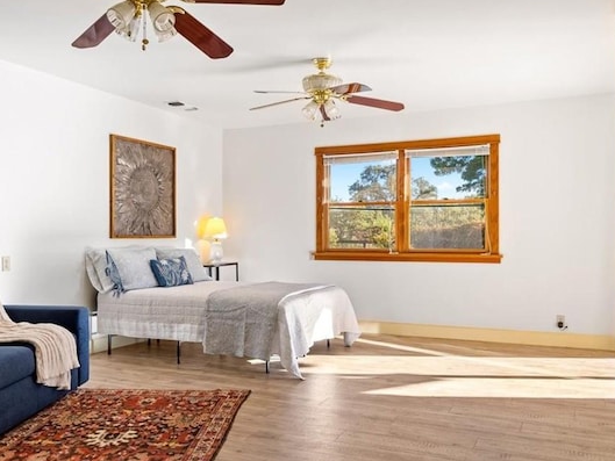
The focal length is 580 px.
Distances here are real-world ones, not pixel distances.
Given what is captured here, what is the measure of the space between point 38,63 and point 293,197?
3343 mm

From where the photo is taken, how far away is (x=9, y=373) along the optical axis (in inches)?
120

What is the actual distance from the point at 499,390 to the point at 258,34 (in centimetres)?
298

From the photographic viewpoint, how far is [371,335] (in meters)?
6.48

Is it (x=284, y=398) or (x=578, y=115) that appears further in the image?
(x=578, y=115)

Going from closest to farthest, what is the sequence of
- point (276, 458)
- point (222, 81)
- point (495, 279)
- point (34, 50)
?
point (276, 458)
point (34, 50)
point (222, 81)
point (495, 279)

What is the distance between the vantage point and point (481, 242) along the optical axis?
6248 millimetres

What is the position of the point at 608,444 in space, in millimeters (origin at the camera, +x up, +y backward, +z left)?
(-1118, -3067, -1572)

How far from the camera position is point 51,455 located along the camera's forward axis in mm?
2797

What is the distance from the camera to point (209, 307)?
4.78 meters

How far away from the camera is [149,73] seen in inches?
191

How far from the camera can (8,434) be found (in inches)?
121

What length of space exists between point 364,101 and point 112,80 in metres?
2.24

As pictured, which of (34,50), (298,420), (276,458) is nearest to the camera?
(276,458)

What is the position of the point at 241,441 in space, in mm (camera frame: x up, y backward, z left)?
(-1125, -3056, 353)

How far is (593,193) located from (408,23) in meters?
3.09

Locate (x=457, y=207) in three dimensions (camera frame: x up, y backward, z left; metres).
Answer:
(0.25, -6.37, -1.63)

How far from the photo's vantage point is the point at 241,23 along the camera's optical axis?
12.2 ft

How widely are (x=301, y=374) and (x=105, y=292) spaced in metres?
1.97

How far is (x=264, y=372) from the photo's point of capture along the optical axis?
463 cm

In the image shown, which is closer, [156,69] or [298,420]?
[298,420]

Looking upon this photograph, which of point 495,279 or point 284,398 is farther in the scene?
point 495,279

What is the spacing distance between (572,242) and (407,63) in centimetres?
262
